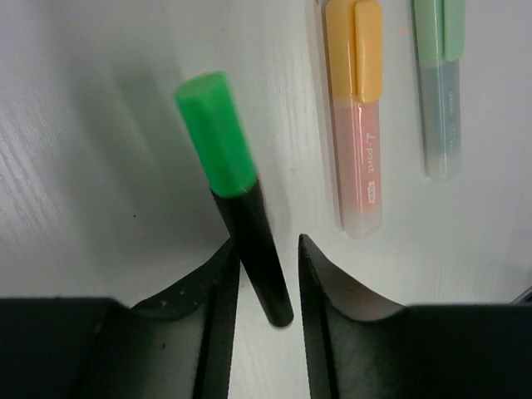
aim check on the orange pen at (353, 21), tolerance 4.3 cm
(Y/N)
N
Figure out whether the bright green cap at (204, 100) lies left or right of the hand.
In this image, the bright green cap at (204, 100) sits on the gripper's left.
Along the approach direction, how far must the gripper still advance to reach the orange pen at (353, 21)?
The forward offset of the orange pen at (353, 21) from the gripper's fingertips along the gripper's pointing direction is 6.3 cm.
